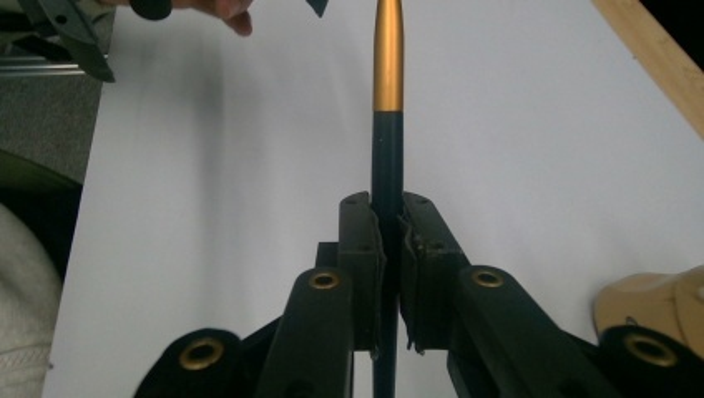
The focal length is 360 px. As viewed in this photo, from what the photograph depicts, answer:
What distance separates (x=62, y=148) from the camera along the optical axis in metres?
1.088

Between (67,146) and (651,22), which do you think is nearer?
(651,22)

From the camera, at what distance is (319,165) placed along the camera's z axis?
268 millimetres

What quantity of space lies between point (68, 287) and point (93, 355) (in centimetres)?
4.5

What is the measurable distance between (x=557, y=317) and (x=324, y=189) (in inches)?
6.89

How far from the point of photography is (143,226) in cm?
23.3

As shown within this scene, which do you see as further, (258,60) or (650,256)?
(258,60)

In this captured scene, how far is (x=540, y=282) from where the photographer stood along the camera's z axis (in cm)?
24.1

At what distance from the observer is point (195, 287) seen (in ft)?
0.713

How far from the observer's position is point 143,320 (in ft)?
0.675

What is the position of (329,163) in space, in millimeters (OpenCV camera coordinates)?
(-16, -27, 270)

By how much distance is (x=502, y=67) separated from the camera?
13.48 inches

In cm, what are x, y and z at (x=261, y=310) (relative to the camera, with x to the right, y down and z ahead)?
(-5.4, 6.7, 21.5)

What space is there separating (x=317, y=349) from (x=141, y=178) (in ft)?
0.799

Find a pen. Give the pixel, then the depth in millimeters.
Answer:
(386, 125), 91 millimeters

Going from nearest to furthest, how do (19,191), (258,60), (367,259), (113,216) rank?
1. (367,259)
2. (113,216)
3. (258,60)
4. (19,191)

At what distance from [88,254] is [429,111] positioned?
0.266 meters

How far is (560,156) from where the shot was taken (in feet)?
0.972
